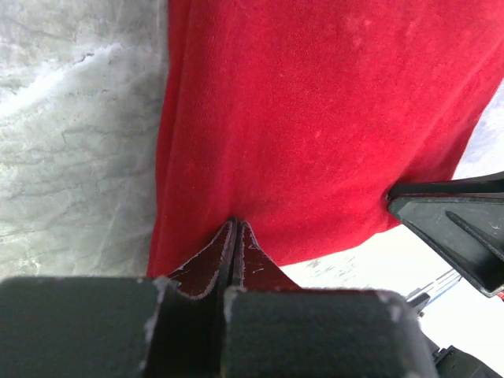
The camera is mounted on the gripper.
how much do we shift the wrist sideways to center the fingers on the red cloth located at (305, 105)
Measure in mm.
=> right by 30 mm
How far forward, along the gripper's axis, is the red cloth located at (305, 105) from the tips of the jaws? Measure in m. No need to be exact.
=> 0.04 m
